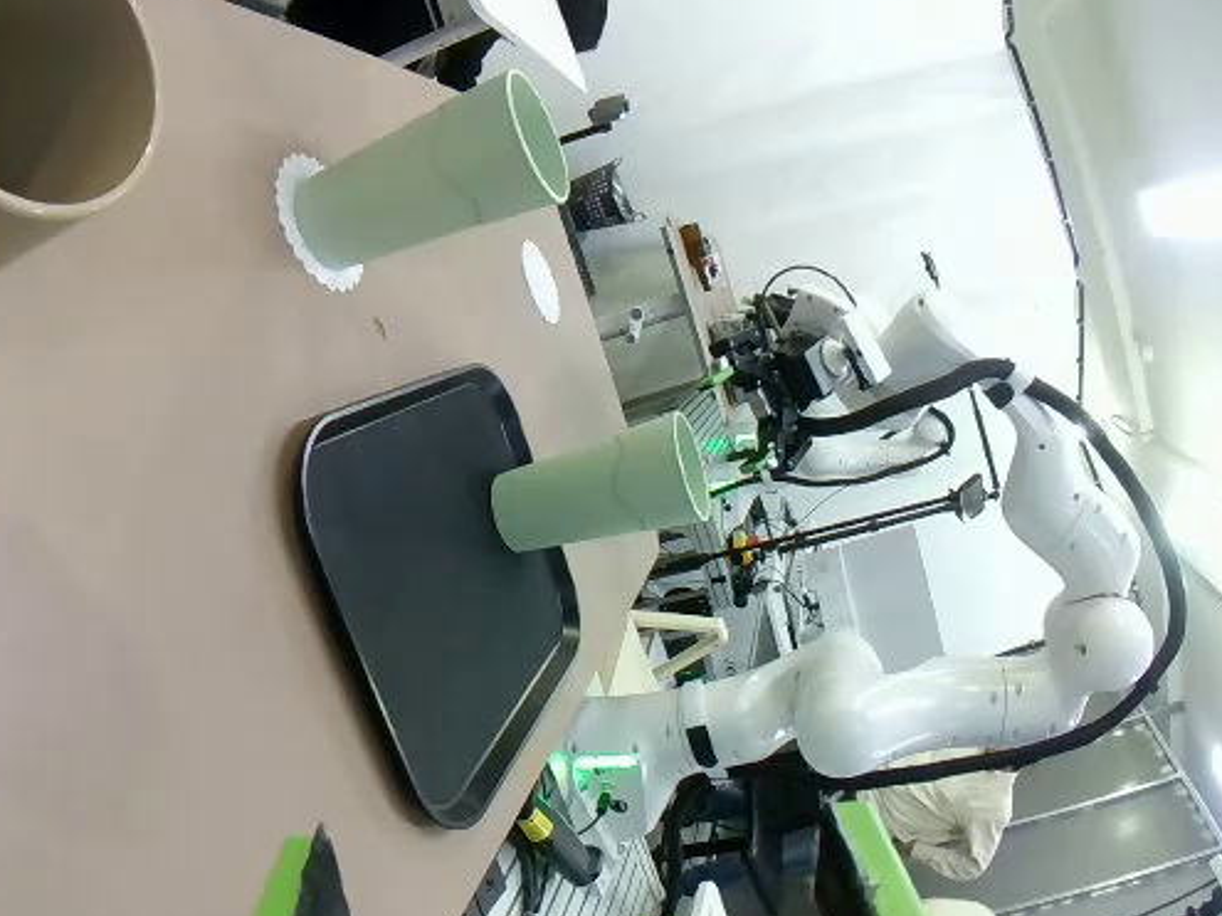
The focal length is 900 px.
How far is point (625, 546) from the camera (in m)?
1.034
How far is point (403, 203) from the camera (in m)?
0.502
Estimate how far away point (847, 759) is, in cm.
94.4
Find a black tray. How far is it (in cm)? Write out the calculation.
Position in the image: (455, 625)
Opposite edges: (384, 396), (506, 769)
Apparent size = sqrt((506 - 384)^2 + (769 - 396)^2) = 392 px
True size: about 26.4 cm
Distance from the camera = focal length * true size / apparent size = 900 * 26.4 / 392 = 60.6 cm
